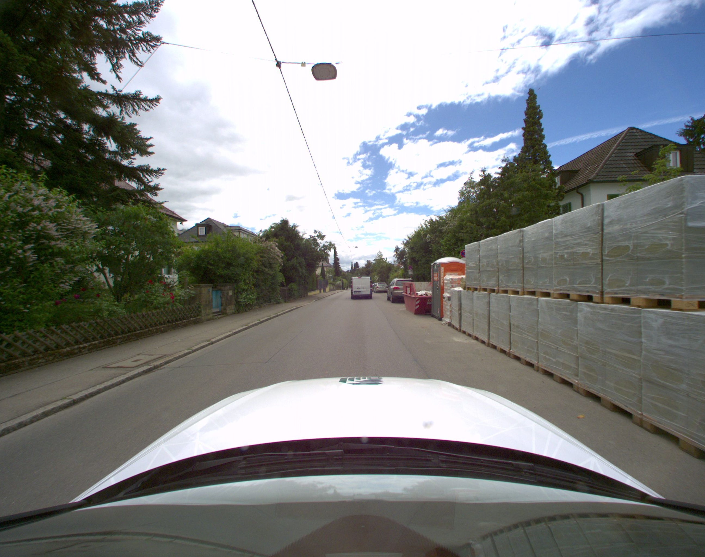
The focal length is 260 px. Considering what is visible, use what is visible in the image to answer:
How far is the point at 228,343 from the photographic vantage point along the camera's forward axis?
22.7ft

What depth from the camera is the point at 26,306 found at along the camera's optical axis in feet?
16.2

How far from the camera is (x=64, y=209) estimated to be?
5366 millimetres

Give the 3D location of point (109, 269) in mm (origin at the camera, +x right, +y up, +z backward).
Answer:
(-7968, 252, -8487)

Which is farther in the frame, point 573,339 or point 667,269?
point 573,339

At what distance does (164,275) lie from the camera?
9.43 meters

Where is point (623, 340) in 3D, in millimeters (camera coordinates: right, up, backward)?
(2910, -684, -2884)

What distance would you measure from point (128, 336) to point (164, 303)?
1.94 meters

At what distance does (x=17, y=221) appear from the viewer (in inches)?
182

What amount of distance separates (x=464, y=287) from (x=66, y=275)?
9.27m

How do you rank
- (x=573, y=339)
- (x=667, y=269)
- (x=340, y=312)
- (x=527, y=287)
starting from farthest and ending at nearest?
(x=340, y=312) → (x=527, y=287) → (x=573, y=339) → (x=667, y=269)

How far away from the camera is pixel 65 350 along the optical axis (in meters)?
5.24

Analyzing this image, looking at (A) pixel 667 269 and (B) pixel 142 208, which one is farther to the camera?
(B) pixel 142 208

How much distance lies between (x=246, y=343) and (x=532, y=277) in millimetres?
6516

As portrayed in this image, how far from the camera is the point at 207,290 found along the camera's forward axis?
10206 mm

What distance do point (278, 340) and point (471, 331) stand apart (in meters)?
5.09

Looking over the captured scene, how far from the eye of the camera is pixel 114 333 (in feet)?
21.1

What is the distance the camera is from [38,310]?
202 inches

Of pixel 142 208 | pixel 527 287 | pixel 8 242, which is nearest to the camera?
pixel 527 287

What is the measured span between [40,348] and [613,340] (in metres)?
8.98

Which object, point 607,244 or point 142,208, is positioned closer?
point 607,244

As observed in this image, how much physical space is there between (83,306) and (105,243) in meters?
1.78

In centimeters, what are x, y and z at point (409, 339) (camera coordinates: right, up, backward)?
(133, -158, -671)
